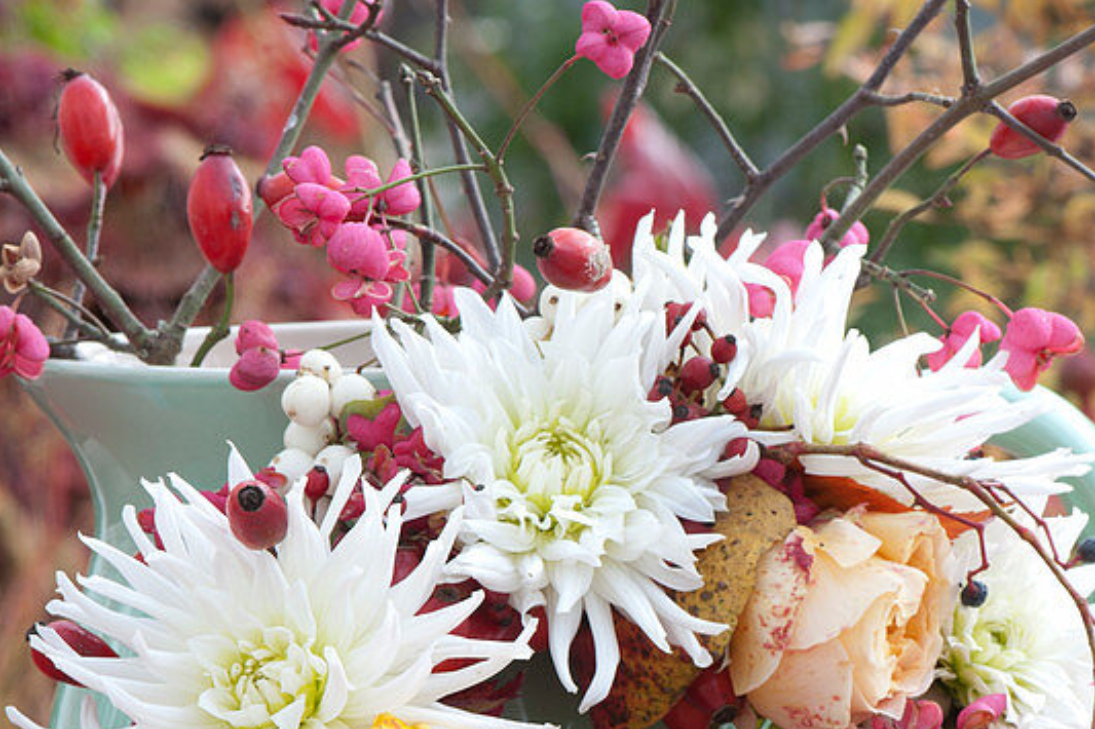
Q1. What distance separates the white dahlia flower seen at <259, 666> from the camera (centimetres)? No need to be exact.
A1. Approx. 88 centimetres.

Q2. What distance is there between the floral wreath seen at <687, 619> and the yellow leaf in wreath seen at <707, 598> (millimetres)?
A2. Approx. 25 millimetres.

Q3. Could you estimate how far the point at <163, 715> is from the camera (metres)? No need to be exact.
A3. Approx. 0.88 metres.

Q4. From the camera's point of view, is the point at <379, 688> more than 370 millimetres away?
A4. Yep.

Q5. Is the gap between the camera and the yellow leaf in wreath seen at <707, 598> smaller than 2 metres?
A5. Yep.

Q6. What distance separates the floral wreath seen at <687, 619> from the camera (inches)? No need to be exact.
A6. Approx. 35 inches.

